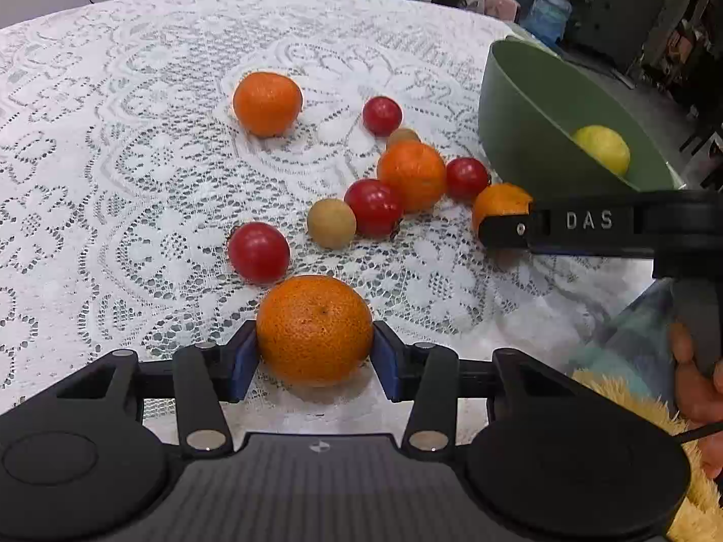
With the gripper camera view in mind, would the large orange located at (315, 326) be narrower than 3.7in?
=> Yes.
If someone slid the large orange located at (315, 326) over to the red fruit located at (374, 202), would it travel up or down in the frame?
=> Up.
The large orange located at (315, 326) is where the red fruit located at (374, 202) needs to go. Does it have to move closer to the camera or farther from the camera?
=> Closer.
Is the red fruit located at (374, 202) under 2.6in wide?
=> Yes.
